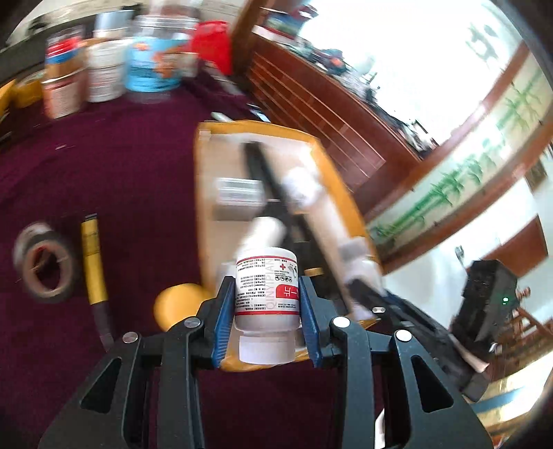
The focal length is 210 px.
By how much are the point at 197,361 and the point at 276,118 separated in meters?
1.101

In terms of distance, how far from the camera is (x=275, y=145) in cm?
32.8

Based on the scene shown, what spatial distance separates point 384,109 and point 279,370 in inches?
35.49

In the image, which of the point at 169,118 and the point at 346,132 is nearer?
the point at 169,118

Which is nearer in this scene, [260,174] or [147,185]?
[147,185]

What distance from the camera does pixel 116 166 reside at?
0.695ft

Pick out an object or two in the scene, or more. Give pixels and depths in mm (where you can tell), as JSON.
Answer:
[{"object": "upside-down labelled white bottle", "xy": [266, 287], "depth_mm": 103}, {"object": "tape rolls", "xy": [45, 273]}, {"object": "maroon cloth", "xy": [103, 180], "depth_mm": 196}]

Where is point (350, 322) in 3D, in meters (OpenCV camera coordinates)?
(0.035, 0.039, 0.076)

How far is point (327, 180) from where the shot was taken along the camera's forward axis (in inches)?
12.19

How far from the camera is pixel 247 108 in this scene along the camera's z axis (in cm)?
36.9

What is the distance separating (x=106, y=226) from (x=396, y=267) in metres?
1.002

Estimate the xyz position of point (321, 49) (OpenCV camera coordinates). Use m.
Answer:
(0.273, -0.861, 0.742)

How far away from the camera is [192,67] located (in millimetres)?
356

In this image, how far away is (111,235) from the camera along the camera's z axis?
0.174 m

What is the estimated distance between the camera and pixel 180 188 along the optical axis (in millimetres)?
238

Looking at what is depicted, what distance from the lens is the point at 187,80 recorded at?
0.333 metres

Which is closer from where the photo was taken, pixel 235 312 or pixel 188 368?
pixel 188 368

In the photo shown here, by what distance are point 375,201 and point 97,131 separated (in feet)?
3.053
